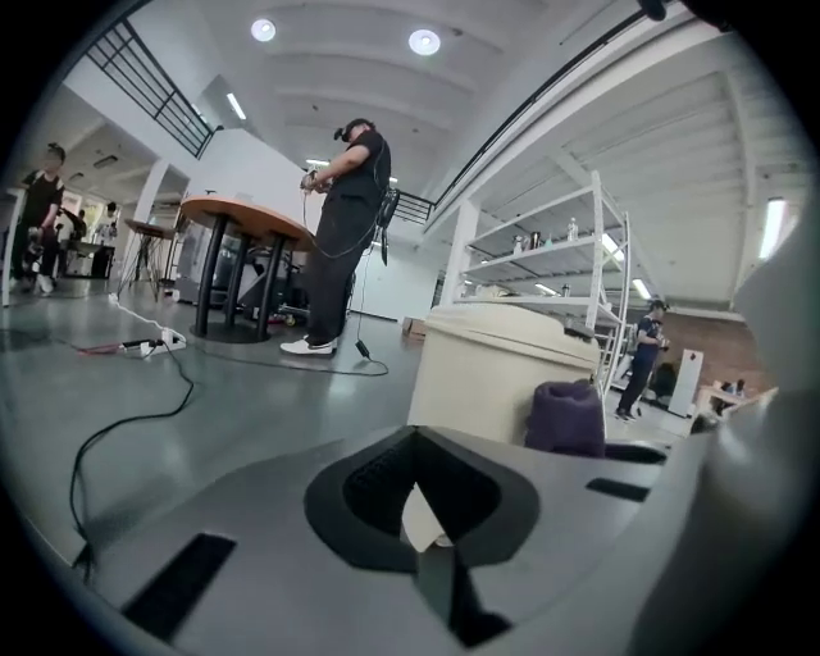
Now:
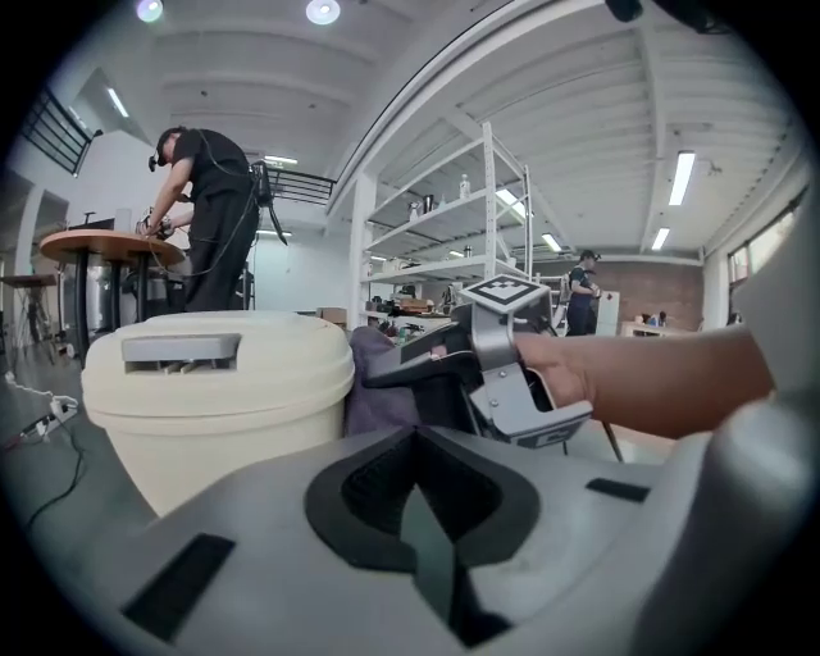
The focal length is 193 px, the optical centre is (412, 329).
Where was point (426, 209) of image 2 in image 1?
[532, 245]
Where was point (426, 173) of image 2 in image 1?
[534, 211]
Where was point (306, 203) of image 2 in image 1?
[403, 219]
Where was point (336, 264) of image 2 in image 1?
[425, 280]
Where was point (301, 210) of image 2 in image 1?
[398, 226]
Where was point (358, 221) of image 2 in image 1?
[458, 244]
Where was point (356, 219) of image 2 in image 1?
[457, 243]
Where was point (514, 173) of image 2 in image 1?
[616, 219]
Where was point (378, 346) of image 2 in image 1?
hidden
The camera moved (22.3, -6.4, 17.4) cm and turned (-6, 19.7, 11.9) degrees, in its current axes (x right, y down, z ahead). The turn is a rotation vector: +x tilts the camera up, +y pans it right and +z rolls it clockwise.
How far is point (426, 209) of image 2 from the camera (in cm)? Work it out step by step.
Same point in image 1: (532, 245)
Lens distortion: too large to triangulate
Depth by eye ≈ 144.5 cm
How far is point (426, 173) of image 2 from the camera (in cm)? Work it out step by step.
Same point in image 1: (534, 211)
Lens distortion: too large to triangulate
Depth by eye ≈ 136.9 cm
